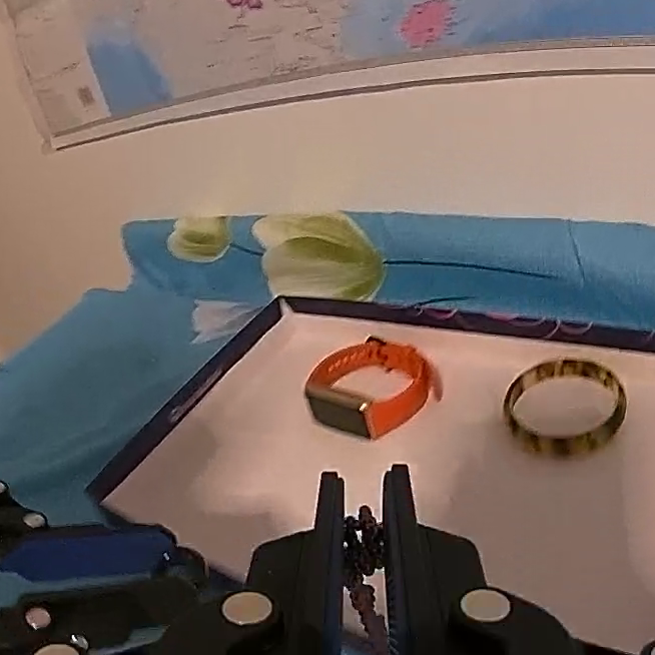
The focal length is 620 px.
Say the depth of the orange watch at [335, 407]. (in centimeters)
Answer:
The orange watch at [335, 407] sits 31.3 cm from the camera.
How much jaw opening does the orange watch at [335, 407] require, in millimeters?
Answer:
Measured across, the orange watch at [335, 407] comes to 68 mm.
